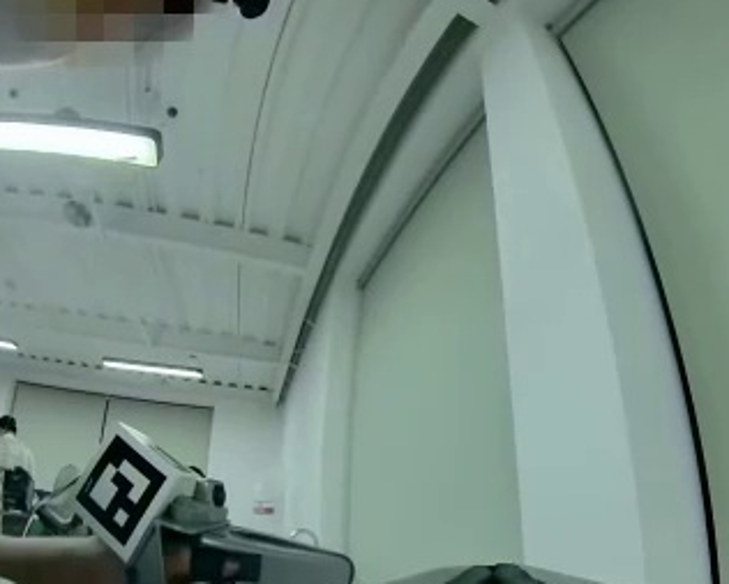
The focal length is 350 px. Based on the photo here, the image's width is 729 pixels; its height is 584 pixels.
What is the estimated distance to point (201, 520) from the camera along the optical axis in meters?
0.228

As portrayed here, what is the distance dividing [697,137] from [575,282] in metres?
0.416

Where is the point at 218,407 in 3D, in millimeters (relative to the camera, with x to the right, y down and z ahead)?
(-2048, 1435, 4698)

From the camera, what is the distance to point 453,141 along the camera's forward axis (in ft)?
5.099

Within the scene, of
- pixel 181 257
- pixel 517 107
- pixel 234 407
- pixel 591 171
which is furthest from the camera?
pixel 234 407

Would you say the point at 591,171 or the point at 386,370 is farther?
the point at 386,370

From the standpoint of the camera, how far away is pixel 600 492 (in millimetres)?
312

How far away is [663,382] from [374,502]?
57.95 inches

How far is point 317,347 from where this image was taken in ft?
8.864

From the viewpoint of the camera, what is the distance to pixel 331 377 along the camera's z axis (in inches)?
85.06

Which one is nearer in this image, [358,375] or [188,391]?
[358,375]

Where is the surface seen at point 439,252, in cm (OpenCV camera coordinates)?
(29.8, -16.7, 145.0)

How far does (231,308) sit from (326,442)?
194.7 centimetres

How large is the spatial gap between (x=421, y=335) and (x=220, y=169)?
167.6 centimetres

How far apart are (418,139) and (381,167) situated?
1.378ft

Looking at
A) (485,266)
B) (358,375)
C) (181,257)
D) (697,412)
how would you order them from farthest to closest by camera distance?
1. (181,257)
2. (358,375)
3. (485,266)
4. (697,412)

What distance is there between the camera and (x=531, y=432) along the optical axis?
470mm

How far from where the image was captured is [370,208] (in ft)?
6.593

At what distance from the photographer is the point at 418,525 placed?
3.438 ft

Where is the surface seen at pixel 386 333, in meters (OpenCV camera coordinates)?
(0.109, 0.213, 1.850)

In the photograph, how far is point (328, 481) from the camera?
1831mm

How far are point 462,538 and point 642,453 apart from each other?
715 mm

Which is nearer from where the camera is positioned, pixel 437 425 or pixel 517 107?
pixel 517 107
